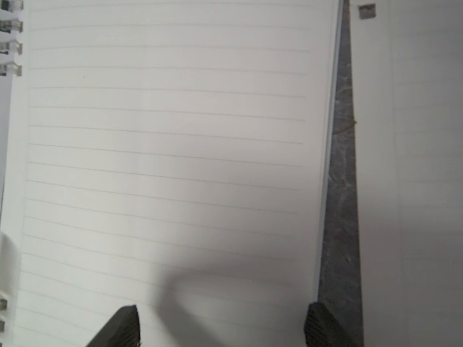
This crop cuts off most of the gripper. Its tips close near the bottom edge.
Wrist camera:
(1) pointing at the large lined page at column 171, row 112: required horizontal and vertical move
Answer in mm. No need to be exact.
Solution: 22 millimeters left, 58 millimeters up.
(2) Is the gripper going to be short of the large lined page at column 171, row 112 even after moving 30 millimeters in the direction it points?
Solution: Yep.
